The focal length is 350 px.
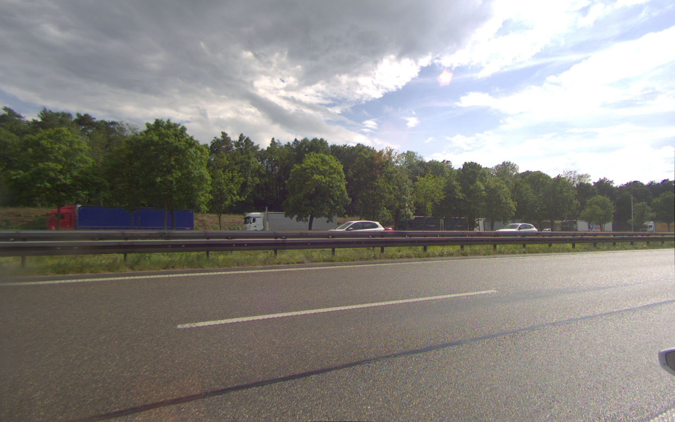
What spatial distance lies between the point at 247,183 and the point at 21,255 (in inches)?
2789

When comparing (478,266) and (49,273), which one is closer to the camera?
(49,273)

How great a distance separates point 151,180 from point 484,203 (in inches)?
1968

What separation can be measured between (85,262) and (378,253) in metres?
8.22

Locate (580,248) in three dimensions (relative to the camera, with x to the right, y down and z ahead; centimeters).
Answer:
(1188, 165, 1713)

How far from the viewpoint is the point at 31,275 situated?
7509mm

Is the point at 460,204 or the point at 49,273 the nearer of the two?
the point at 49,273

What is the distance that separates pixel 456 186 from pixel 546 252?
42582 millimetres

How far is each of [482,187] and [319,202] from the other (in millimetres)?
31004

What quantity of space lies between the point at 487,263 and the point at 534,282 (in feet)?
9.29

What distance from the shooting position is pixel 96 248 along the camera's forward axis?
27.4 feet

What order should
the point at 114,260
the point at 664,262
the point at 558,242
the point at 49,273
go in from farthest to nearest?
the point at 558,242 → the point at 664,262 → the point at 114,260 → the point at 49,273

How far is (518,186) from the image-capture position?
6629 cm

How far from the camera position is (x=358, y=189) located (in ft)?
169

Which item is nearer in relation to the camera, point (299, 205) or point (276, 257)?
point (276, 257)

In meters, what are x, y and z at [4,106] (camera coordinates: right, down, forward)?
(-64.00, -19.65, 66.05)

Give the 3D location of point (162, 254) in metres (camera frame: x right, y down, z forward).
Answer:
(-5.20, 1.14, 10.11)

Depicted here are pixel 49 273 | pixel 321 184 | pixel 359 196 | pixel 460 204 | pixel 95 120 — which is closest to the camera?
pixel 49 273

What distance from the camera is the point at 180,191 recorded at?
36.2 m

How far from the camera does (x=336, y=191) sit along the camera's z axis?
43.7 metres

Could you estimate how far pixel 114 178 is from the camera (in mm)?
35319

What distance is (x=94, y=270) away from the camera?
8.00 metres

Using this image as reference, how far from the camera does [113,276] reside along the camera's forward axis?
7.40 meters
